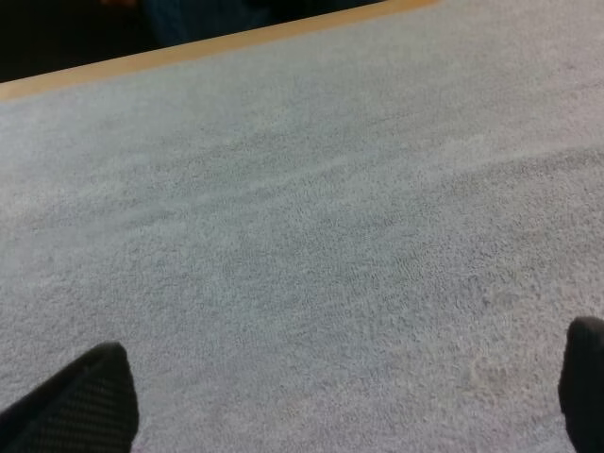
1. So how far away from us is point 27,380 in this picture, in mm?
324 mm
2. What's the as-the-crow-flies distance from point 491,156 to point 561,133, in mm?
59 mm
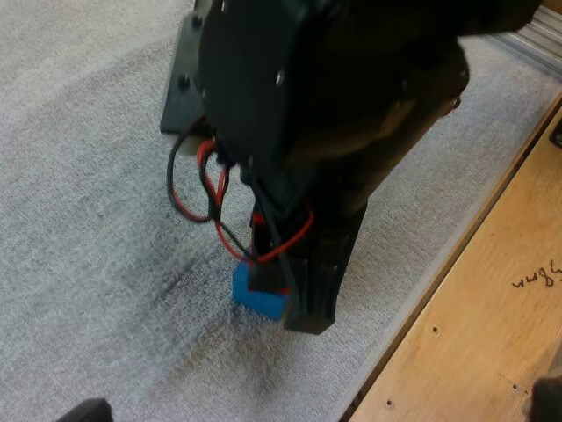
3. So how far away from us is point 0,338 in this picture, in mm?
329 mm
4. What's the as-the-crow-flies distance from point 519,324 to point 510,309, in mm?
12 mm
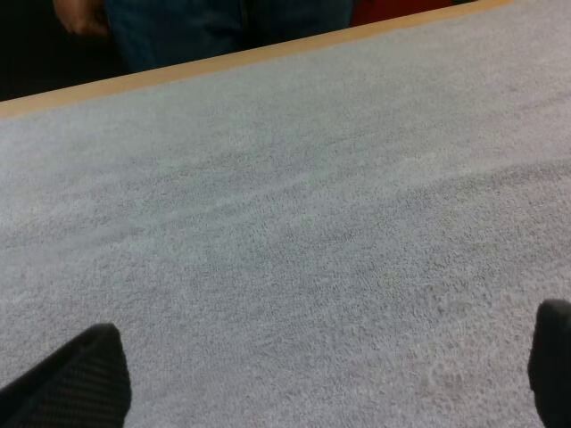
5. So how far away from us is point 350,313 in this picture, in mm?
332 mm
6. What's the as-the-crow-flies distance from point 325,209 to point 35,60, in mm?
567 mm
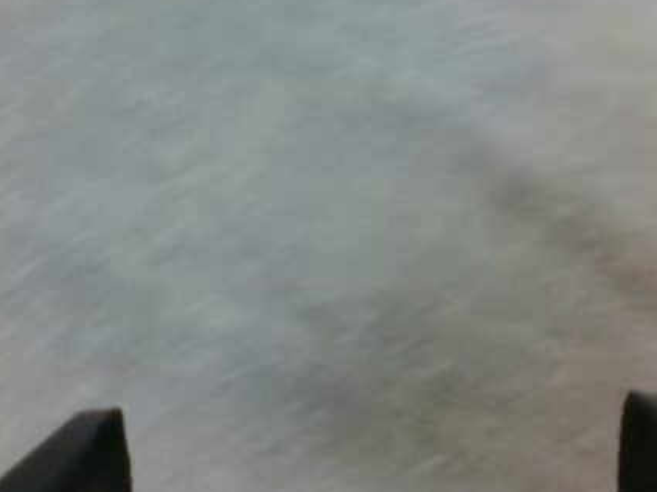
7. So how far away from us is point 648,138 in this picture, in mm?
335 mm
8. What's the as-the-crow-flies distance from point 333,24 to point 331,65, in mm?
16 mm
